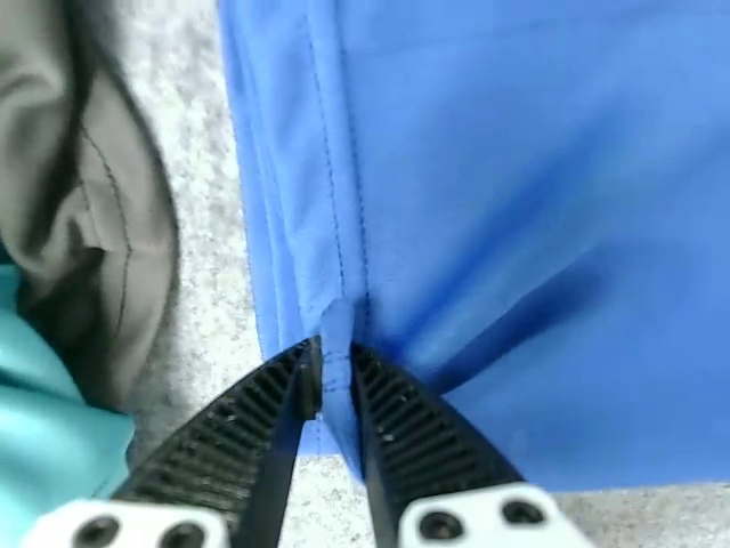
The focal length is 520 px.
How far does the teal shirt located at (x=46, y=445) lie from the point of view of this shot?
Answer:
Depth: 13.0 centimetres.
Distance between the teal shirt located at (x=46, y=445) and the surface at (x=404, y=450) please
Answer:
My estimate is 9.5 centimetres.
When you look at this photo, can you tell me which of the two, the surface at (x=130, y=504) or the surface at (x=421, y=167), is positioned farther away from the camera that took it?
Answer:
The surface at (x=421, y=167) is further.
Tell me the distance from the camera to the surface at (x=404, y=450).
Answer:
Maybe 8.9 centimetres.
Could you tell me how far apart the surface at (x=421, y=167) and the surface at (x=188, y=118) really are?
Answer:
Best guess: 5.7 centimetres.
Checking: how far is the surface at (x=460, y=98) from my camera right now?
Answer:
Depth: 11.8 centimetres.
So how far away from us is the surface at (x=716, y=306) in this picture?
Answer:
13.7 centimetres from the camera.
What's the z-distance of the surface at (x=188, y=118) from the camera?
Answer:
The depth is 12.5 centimetres.
